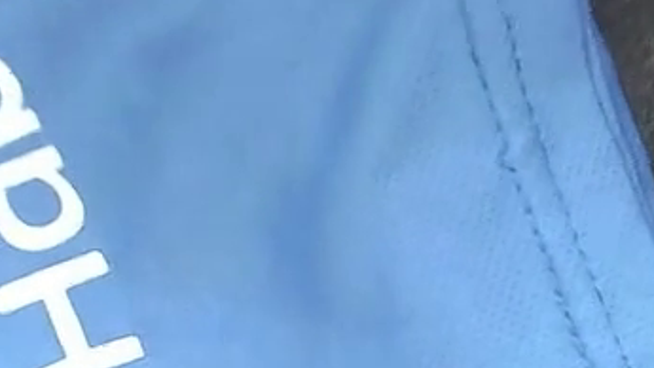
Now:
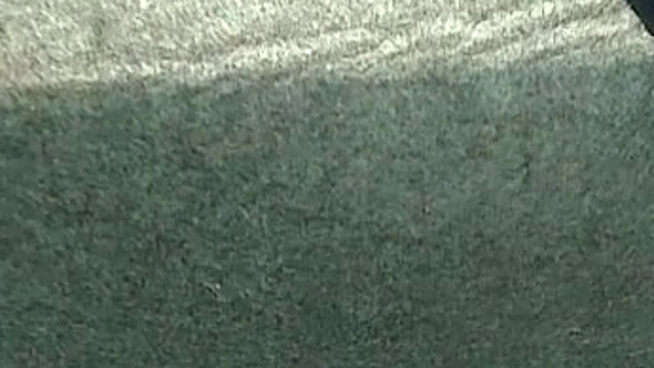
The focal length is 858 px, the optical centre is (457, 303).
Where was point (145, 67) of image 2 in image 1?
out of view
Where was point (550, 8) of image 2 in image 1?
out of view
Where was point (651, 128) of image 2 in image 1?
out of view
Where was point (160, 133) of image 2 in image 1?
out of view
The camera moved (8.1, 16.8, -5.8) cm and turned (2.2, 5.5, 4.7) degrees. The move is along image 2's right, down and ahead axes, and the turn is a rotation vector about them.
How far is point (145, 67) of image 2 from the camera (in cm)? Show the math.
In image 1: out of view, so can't triangulate
Estimated depth ≈ 22.4 cm
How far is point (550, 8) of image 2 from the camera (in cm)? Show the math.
In image 1: out of view, so can't triangulate
Estimated depth ≈ 21.9 cm
